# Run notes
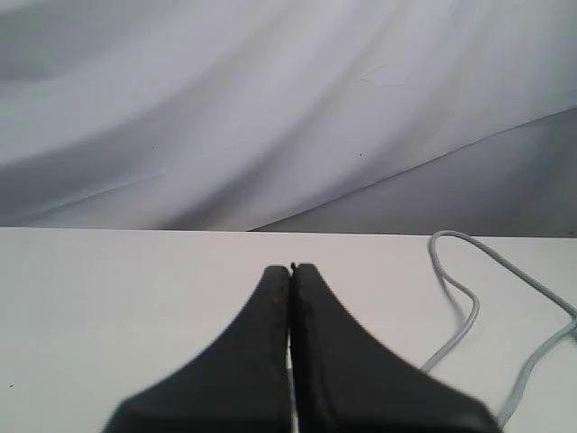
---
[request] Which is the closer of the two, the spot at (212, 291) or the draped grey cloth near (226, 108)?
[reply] The spot at (212, 291).
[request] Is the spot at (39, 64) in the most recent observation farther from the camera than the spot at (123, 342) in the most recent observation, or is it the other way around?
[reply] The spot at (39, 64) in the most recent observation.
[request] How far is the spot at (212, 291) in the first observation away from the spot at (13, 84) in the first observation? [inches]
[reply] 21.6 in.
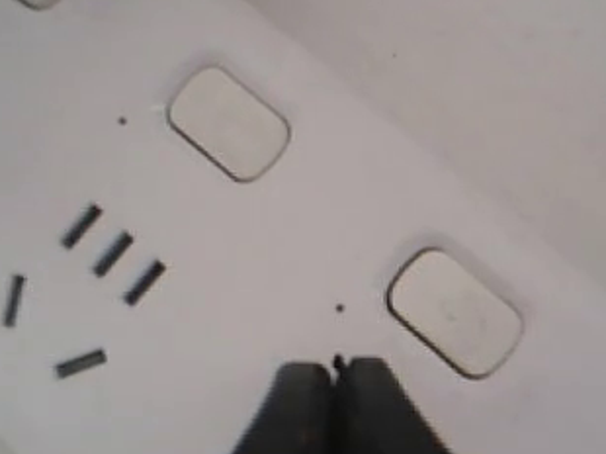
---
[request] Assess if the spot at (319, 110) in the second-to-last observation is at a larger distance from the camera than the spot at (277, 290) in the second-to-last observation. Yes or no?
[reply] Yes.
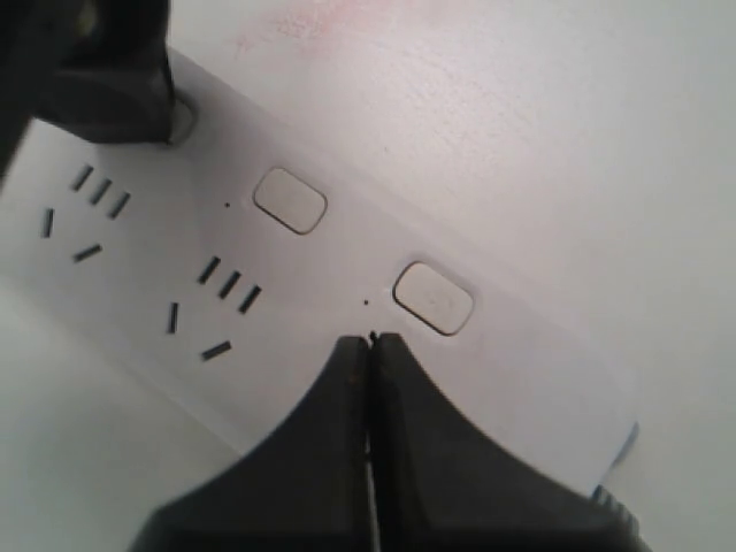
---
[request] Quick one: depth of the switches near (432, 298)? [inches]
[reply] 5.8 in.
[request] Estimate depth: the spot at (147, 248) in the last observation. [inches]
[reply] 6.2 in.
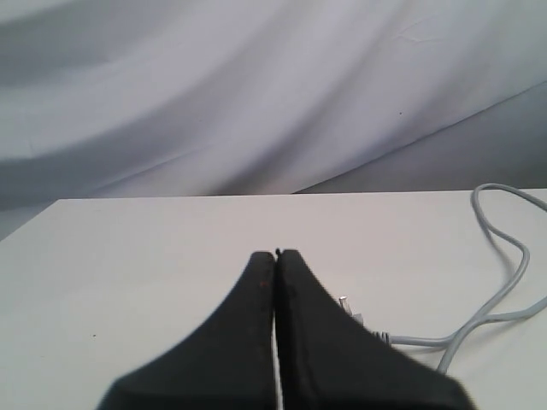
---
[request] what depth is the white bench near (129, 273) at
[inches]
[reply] 20.4 in.
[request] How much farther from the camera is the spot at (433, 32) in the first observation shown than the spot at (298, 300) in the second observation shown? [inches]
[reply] 27.5 in.
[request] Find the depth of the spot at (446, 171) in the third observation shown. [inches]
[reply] 6.2 in.
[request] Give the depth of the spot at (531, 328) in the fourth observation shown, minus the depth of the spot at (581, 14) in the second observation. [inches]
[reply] 8.7 in.
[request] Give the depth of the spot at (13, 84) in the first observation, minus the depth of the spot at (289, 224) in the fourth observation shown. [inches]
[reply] 6.9 in.
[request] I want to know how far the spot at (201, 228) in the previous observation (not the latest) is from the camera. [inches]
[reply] 6.2 in.
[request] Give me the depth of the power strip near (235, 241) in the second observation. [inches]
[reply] 5.6 in.
